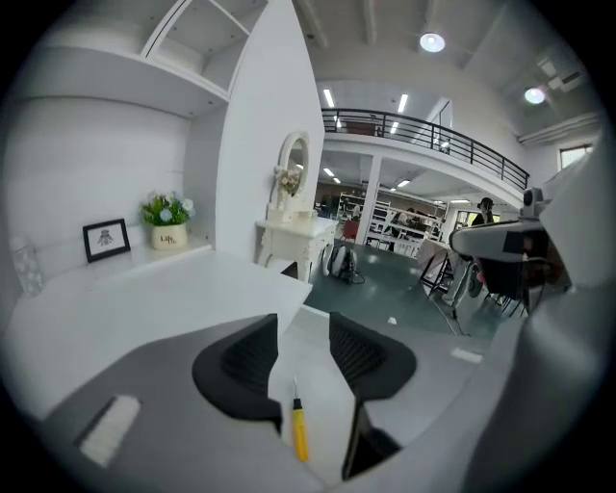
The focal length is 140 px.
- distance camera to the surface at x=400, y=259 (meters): 3.29
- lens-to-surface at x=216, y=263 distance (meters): 0.40
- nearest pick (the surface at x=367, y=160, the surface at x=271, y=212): surface at x=271, y=212
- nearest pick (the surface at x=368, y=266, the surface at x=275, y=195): surface at x=275, y=195
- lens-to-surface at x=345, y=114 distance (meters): 3.11
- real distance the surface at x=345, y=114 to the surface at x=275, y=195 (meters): 4.00
